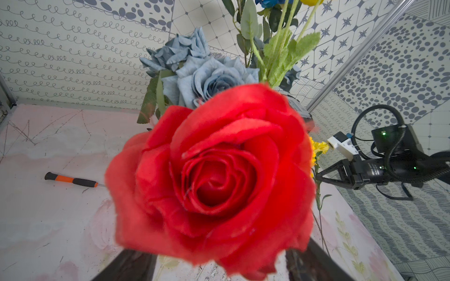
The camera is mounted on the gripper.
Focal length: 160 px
How far does the hand have to reach forward to get level with the screwdriver?
A. 213 mm
B. 152 mm
C. 77 mm
D. 108 mm
-> A
Left or right: where is the screwdriver relative to the jaws?
A. right
B. left
-> B
